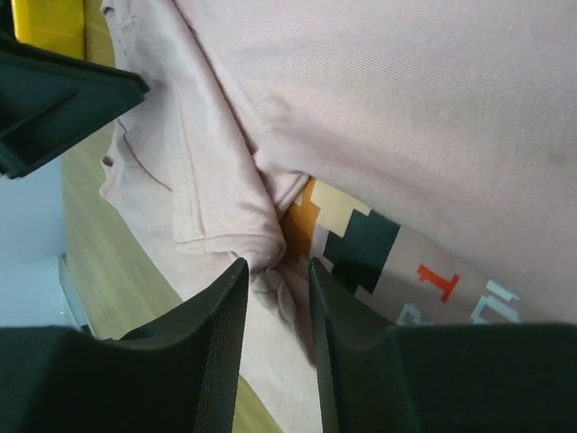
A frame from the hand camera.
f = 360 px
How far is pixel 20,216 from me, looking through this camera?
62.9 centimetres

How far into the scene is pixel 50,62, counting from the camera?
19.4 centimetres

Given the pink t-shirt at 406,90 and pixel 549,284, return the one closer to the camera.
pixel 549,284

Which is nearer to us in this shot, pixel 325,190 or pixel 214,16?
pixel 325,190

What's the depth of pixel 71,305 in this frame?
67.5 centimetres

Can you measure the pink t-shirt at 406,90 to pixel 129,295?
36.7 centimetres

In this picture, how far from the camera is pixel 129,295?
38.5 centimetres

I want to know how far pixel 71,305 is from pixel 50,62.
61.6 centimetres

